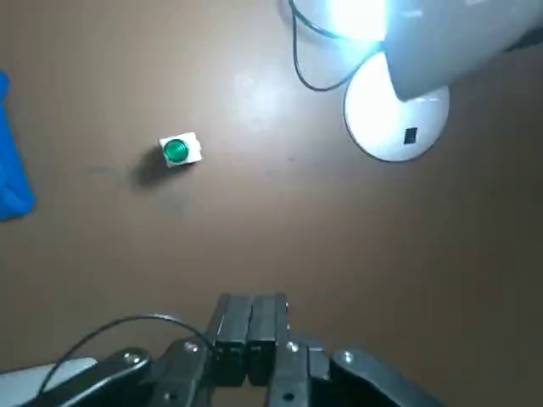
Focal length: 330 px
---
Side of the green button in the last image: left.
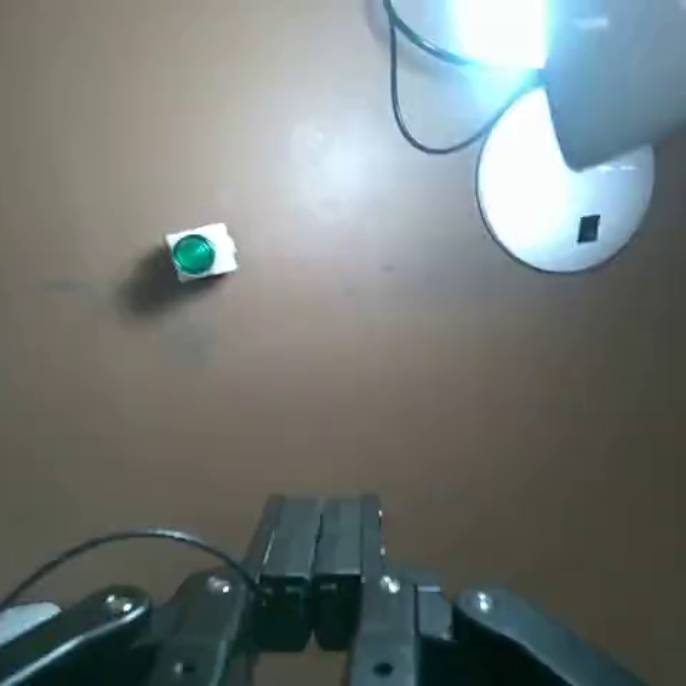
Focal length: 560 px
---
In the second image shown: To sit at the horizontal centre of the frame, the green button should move right.
